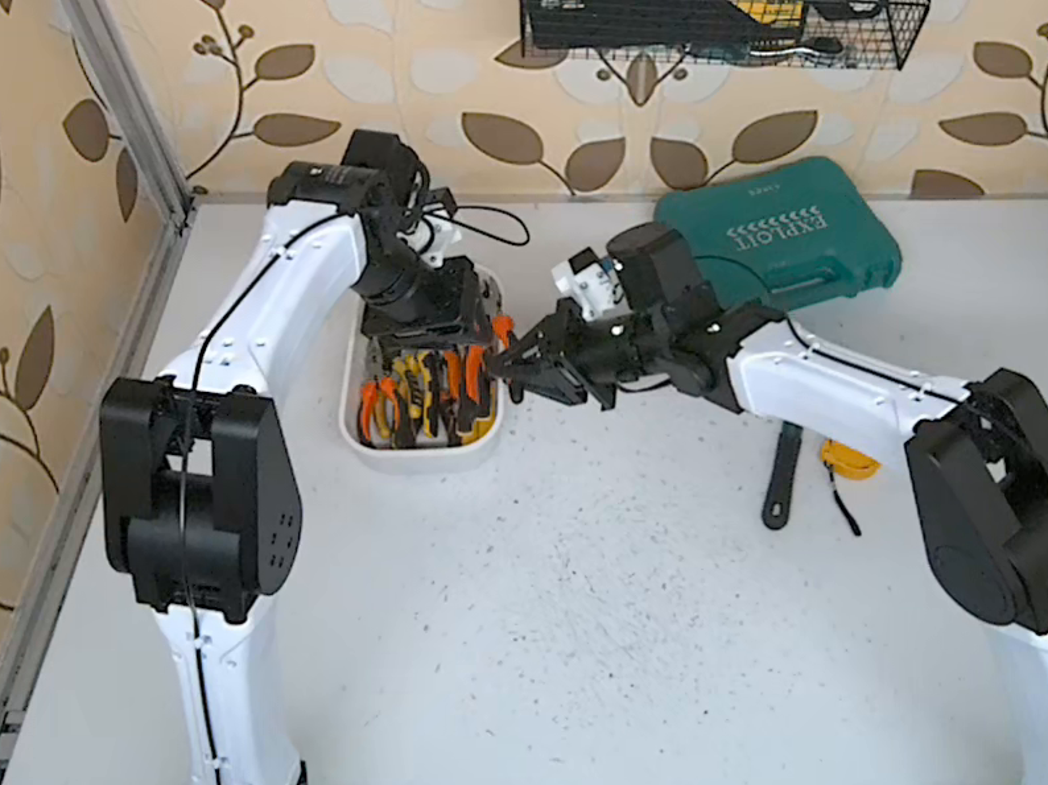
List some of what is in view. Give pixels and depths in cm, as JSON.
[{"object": "green plastic tool case", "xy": [796, 232], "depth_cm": 113.2}, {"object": "black yellow tool case", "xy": [577, 3], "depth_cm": 84.8}]
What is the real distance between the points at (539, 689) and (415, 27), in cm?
68.8
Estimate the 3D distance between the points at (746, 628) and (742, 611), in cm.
1.6
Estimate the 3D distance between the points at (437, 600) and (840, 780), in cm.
38.3
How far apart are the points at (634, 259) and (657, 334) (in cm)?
6.3
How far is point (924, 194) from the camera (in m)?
1.255
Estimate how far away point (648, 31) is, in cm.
87.6
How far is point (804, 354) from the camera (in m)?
0.685
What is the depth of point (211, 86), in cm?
113.1
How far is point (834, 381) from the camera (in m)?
0.649
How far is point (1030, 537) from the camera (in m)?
0.563
